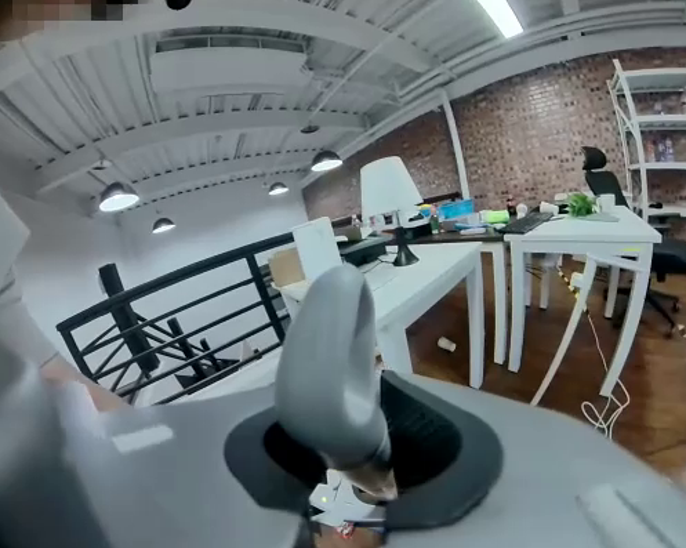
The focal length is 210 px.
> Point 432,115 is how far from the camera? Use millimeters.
about 2578 millimeters
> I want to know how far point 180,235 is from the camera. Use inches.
about 198.1 inches
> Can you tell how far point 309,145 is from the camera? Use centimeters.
about 467.3 centimeters
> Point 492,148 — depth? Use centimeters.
about 210.8 centimeters
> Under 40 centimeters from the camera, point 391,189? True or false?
false
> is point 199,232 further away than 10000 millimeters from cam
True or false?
false
